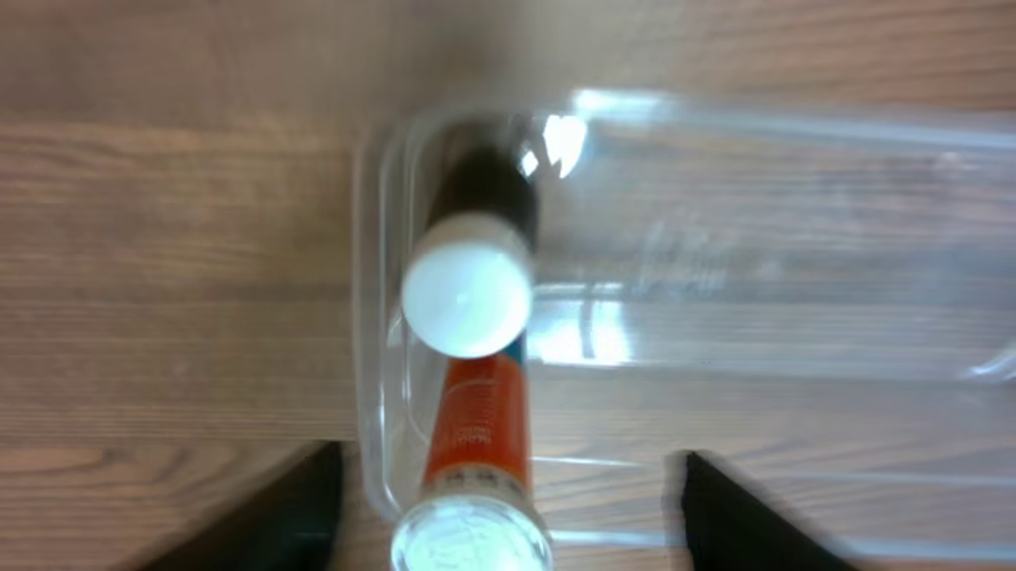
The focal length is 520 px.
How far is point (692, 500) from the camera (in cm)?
9.0
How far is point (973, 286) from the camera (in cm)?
24.1
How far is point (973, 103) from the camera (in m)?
0.211
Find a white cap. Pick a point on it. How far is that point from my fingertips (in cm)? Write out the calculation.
Where the fingertips would meet: pixel (505, 469), depth: about 9.5 cm
White cap: pixel (467, 283), depth: about 11.1 cm
Forward = object depth - fingertip depth = 11.1 - 9.5 = 1.6 cm
Right of the fingertips: about -0.8 cm
Down from the fingertips: about -3.5 cm
Total distance = sqrt(forward^2 + right^2 + down^2) = sqrt(1.6^2 + (-0.8)^2 + (-3.5)^2) = 3.9 cm
